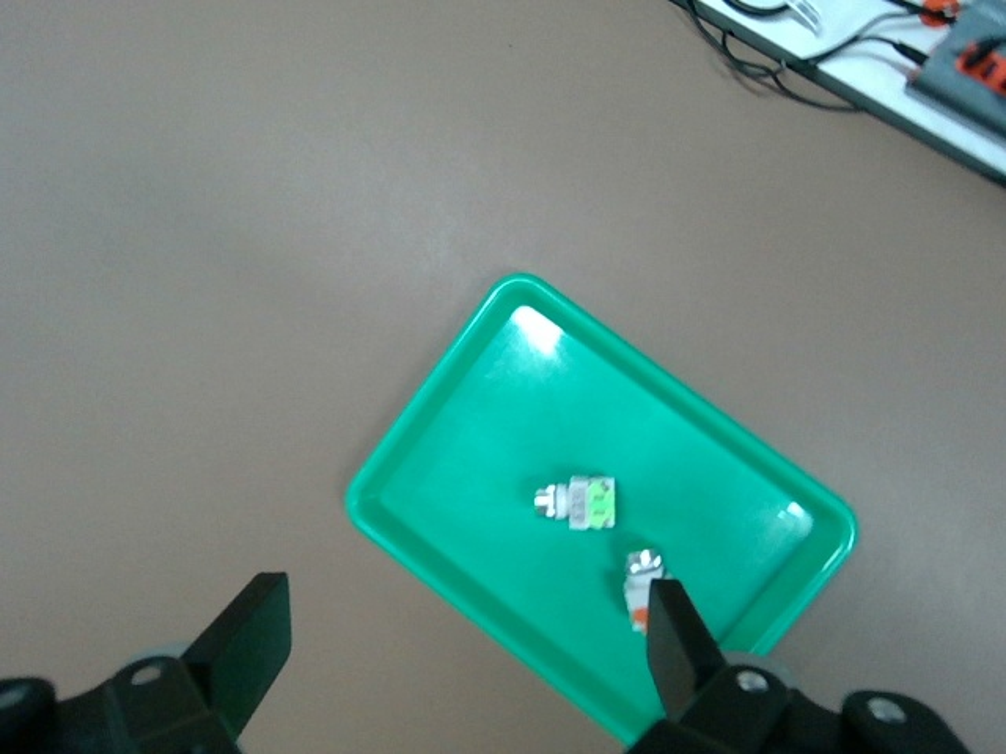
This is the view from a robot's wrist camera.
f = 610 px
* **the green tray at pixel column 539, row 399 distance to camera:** 50.2 cm
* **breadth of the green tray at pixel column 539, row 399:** 33.4 cm
